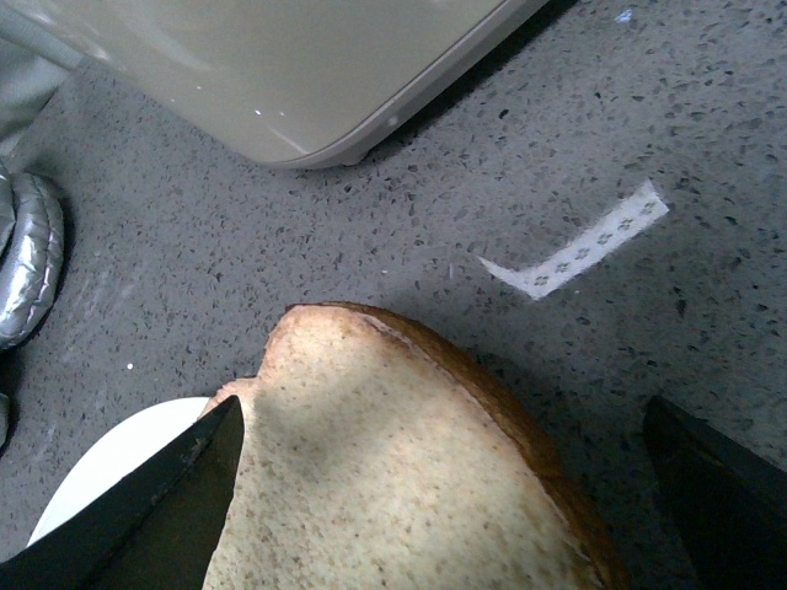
Question: Say the move that gets the fingers lined up with the bread. Use millimeters. Leave out the unit. Positive means right and up.
Answer: [-8, -2]

